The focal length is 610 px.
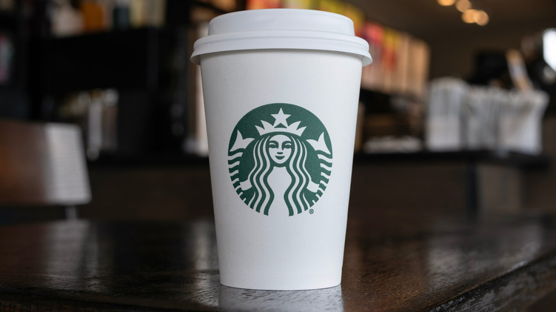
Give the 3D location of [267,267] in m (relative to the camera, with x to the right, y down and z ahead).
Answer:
(-0.01, 0.08, 0.44)

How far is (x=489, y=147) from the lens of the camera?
2.44 metres

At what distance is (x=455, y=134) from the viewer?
99.2 inches

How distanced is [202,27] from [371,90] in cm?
212

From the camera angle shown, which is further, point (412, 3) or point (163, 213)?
point (412, 3)

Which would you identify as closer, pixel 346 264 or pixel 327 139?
pixel 327 139

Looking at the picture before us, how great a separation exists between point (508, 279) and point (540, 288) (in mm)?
137

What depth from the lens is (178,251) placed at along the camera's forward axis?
66 centimetres

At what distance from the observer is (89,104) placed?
330 cm

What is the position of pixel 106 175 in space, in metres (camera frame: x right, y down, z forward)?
(-0.81, 0.09, 2.86)

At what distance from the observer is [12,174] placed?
1.38 meters

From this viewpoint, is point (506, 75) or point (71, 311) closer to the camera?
point (71, 311)

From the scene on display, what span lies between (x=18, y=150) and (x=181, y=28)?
1749mm

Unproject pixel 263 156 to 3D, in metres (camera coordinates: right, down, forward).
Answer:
(-0.01, 0.00, 0.44)

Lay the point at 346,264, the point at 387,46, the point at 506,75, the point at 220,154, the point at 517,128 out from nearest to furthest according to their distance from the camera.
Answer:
the point at 220,154 → the point at 346,264 → the point at 517,128 → the point at 506,75 → the point at 387,46

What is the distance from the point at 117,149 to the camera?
3.28 m

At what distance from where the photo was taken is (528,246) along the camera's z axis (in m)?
0.77

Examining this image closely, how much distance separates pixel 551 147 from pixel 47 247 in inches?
106

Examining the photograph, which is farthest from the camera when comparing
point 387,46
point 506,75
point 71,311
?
point 387,46

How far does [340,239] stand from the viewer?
1.54 feet

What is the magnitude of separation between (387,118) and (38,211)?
348cm

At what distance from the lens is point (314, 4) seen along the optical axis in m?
4.69

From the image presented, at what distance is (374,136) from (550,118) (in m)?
2.51
